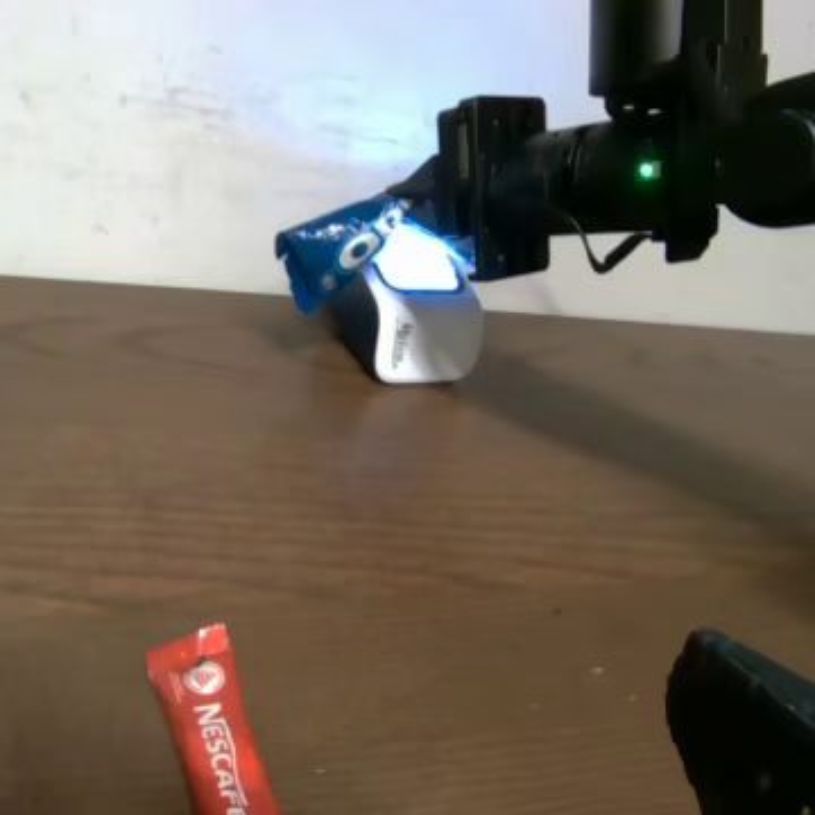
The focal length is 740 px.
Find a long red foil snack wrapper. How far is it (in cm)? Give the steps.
Location: (189, 666)
Edges: (176, 738), (246, 718)
Size in pixels = √((246 − 176)² + (738 − 718)²) = 73 px
Actual size ≈ 2.6 cm
Depth = focal length × actual size ÷ size in pixels = 740 × 2.6 ÷ 73 = 26.4 cm
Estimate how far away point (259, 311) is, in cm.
60.7
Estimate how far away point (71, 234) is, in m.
0.575
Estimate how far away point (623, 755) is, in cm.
30.0
